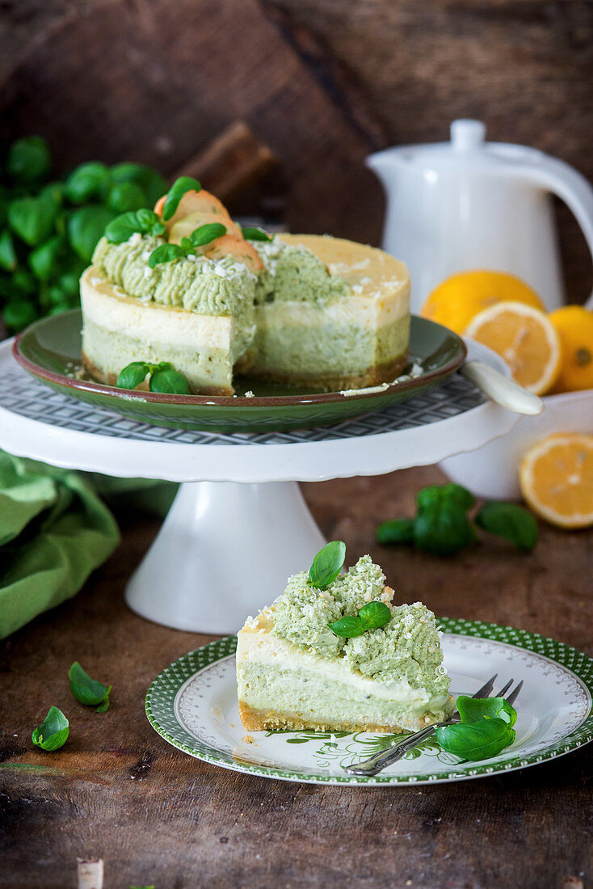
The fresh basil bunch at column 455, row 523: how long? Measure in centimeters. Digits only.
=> 9.7
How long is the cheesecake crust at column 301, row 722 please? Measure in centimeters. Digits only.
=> 8.8
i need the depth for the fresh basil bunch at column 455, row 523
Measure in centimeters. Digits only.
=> 97.7
